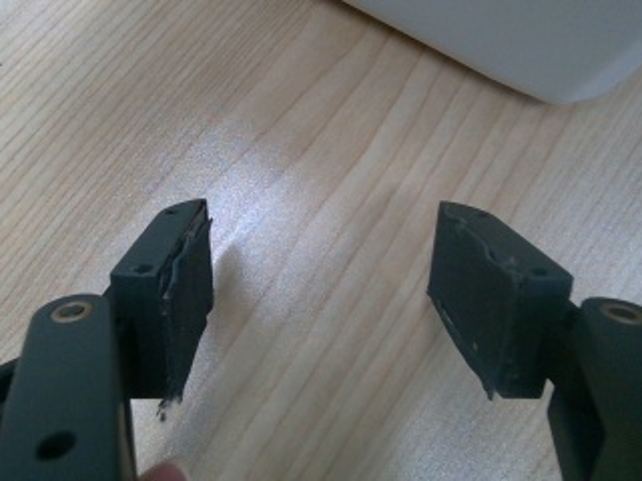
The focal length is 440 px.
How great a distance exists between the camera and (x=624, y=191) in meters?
0.132

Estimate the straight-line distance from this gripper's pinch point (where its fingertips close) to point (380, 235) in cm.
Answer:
2.6

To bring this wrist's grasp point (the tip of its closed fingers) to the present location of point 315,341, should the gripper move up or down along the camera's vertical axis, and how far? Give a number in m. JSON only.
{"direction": "down", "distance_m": 0.032}

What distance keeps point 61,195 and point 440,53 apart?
124mm

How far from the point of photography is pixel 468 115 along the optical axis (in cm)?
13.6

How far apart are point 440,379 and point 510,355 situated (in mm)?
44

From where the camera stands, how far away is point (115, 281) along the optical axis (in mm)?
72

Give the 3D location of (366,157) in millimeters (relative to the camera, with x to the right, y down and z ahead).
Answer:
(13, -25, 131)

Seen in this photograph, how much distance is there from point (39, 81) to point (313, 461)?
139 millimetres

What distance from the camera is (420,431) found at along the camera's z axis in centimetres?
11.4

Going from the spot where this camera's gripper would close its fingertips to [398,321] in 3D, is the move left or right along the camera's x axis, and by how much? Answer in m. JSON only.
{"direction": "right", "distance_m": 0.023}

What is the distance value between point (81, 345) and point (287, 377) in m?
0.063

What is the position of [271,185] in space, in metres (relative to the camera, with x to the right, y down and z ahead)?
(-0.015, -0.016, 0.127)

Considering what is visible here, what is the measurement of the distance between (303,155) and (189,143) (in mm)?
35

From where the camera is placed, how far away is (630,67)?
0.363 feet

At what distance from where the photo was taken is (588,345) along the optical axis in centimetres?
6.6

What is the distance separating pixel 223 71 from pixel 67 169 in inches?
2.21

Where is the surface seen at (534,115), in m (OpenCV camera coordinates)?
(0.065, -0.038, 0.137)

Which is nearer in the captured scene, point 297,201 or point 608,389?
point 608,389

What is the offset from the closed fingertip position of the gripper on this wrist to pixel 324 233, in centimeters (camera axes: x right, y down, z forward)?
(0.3, 0.3, 1.7)

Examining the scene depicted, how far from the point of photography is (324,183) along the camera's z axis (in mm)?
128

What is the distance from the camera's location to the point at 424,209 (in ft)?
0.420

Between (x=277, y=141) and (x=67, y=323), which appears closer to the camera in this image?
(x=67, y=323)

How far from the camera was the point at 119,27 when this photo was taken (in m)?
0.137

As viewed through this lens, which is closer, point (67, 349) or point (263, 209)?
point (67, 349)
